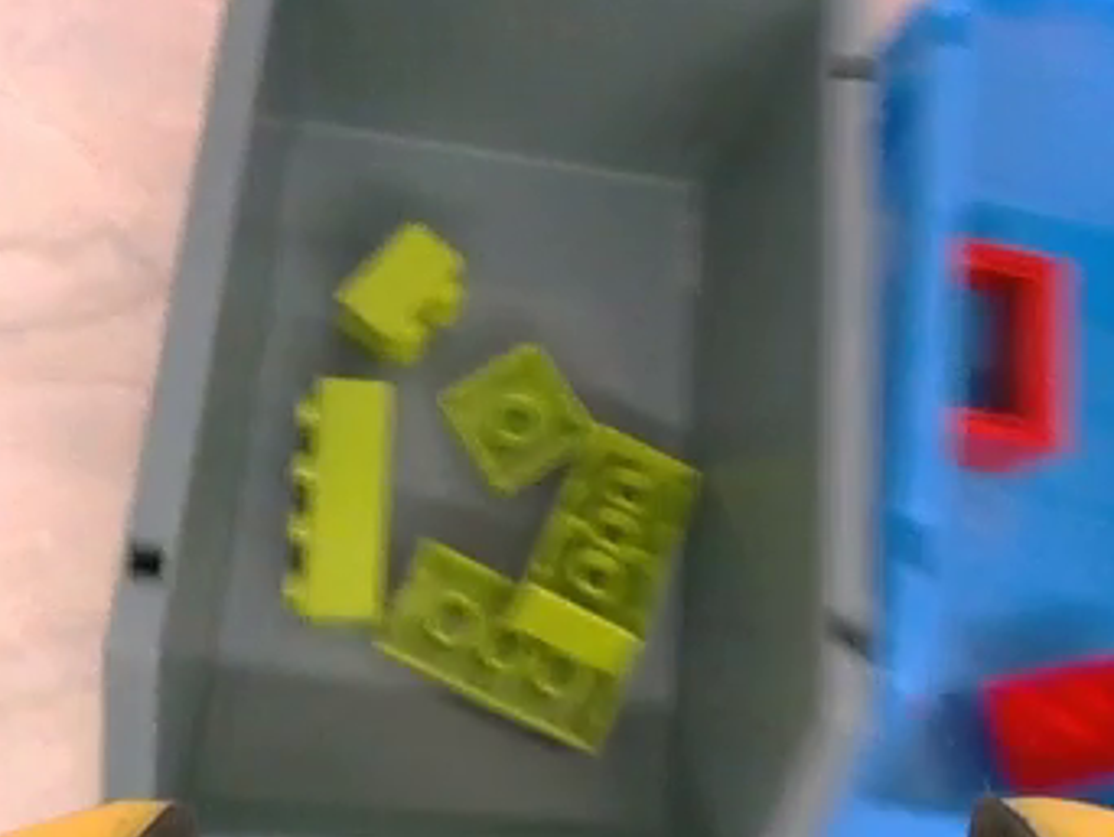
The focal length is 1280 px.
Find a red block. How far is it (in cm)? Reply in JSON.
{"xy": [1073, 724], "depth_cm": 36.5}
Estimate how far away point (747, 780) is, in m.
0.299
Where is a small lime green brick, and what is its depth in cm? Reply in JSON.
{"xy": [402, 297], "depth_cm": 35.5}
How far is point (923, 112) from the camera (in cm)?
31.9
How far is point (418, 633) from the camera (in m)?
0.340
